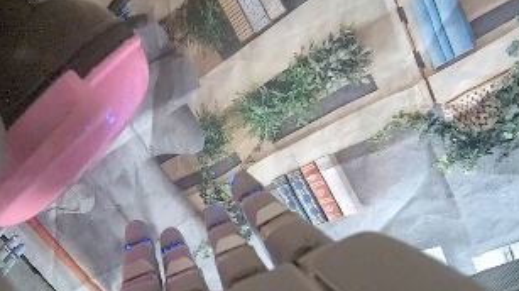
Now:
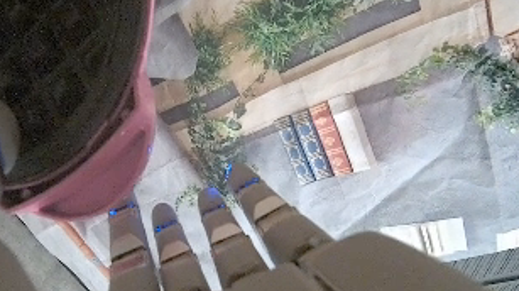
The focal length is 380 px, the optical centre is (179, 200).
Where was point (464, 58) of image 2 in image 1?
[417, 121]
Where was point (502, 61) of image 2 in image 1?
[447, 121]
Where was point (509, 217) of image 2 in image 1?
[479, 242]
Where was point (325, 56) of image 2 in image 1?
[308, 127]
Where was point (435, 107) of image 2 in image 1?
[402, 159]
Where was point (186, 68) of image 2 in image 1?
[196, 145]
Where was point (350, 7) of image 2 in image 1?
[324, 90]
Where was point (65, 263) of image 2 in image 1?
out of view
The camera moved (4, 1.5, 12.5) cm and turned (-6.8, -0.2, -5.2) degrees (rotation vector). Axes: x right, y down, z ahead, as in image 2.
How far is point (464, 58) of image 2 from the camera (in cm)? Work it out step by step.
Match in image 1: (417, 121)
Lens distortion: small, but non-square pixels can throw off triangulation
Depth by eye ≈ 54.1 cm
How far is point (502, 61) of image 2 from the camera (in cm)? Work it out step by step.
Match in image 1: (447, 121)
Lens distortion: small, but non-square pixels can throw off triangulation
Depth by eye ≈ 53.2 cm
